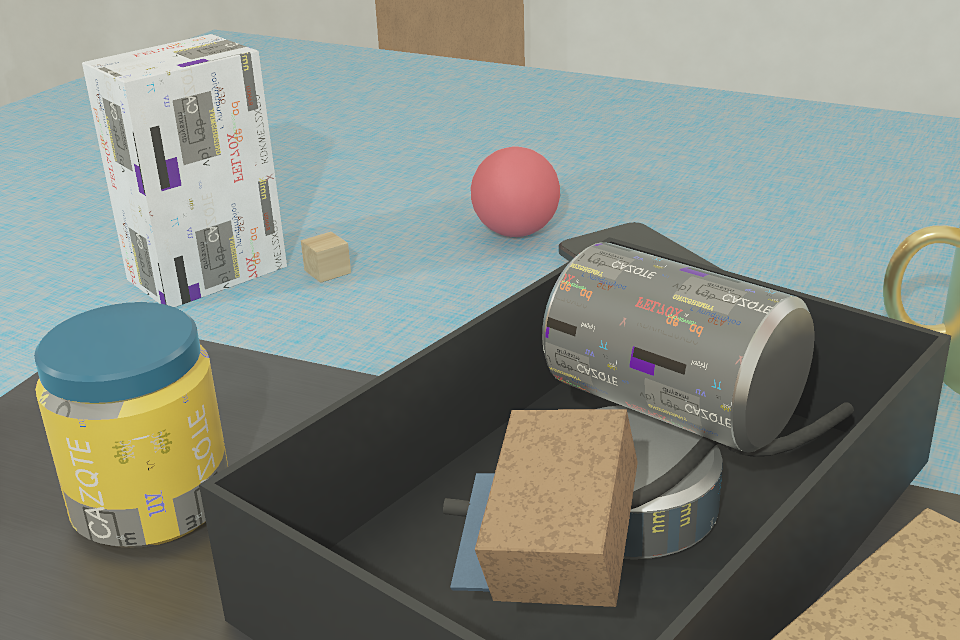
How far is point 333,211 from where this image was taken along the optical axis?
90.9cm

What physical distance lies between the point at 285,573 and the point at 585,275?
19.7 cm

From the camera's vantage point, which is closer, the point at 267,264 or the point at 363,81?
the point at 267,264

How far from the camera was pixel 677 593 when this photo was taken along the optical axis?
50.4cm

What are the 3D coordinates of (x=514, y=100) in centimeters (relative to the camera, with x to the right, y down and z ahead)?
(3.5, -22.1, 114.4)

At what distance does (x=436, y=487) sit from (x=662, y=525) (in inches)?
4.90

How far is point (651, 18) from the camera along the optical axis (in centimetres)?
285.4

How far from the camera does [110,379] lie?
50.3 centimetres

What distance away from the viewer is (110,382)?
1.650ft

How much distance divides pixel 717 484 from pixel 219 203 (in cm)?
40.4

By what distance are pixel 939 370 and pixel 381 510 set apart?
282 mm

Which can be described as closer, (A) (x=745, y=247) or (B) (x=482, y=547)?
(B) (x=482, y=547)

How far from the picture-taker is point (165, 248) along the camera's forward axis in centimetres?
75.1

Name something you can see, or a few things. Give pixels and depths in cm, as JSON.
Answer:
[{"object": "block", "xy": [326, 256], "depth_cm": 79.1}]

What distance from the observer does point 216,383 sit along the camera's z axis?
0.683 meters

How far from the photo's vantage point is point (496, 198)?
814mm

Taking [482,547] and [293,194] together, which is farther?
[293,194]

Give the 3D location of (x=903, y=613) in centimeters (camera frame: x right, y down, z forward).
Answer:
(15.3, 10.6, 41.1)
